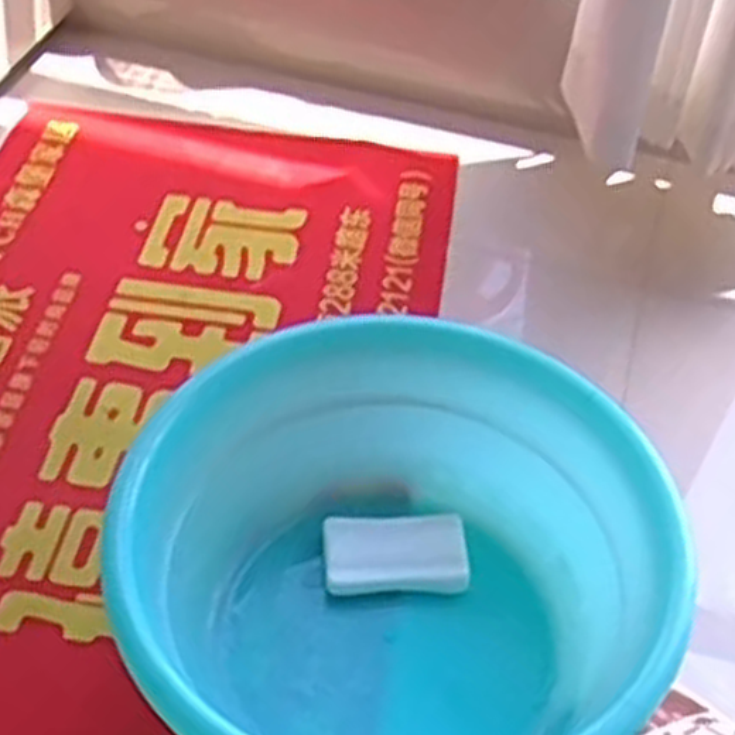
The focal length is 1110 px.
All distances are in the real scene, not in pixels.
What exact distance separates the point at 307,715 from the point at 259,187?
0.642 metres

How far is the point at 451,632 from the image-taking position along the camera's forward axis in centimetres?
84.5

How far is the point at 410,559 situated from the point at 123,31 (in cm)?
96.1

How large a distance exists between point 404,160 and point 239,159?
0.623ft

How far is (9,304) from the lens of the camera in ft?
3.555

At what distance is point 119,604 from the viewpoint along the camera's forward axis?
66.8cm

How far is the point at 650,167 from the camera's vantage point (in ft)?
4.114

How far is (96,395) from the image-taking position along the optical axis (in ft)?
3.284

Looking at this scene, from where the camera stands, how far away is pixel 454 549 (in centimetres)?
87.6

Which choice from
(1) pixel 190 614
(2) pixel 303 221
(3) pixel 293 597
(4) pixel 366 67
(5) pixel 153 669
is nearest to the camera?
(5) pixel 153 669

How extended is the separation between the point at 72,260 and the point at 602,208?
0.617 metres

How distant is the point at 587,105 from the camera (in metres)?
1.173

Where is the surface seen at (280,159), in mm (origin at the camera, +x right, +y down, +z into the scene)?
(-99, -239, 1281)

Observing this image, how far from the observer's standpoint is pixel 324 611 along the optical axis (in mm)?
848

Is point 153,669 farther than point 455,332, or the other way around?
point 455,332

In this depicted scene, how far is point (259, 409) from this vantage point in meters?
0.838

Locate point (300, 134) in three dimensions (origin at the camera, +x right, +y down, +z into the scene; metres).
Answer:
(-0.080, -0.277, 1.329)

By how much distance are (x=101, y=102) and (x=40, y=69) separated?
11.8 cm

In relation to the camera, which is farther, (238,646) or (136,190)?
(136,190)

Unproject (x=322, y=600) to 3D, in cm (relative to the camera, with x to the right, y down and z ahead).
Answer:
(-3.4, 17.9, 85.5)

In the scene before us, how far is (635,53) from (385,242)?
1.060ft

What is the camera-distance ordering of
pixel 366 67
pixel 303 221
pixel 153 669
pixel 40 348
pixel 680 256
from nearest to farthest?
pixel 153 669 → pixel 40 348 → pixel 303 221 → pixel 680 256 → pixel 366 67

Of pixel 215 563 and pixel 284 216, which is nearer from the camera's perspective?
pixel 215 563
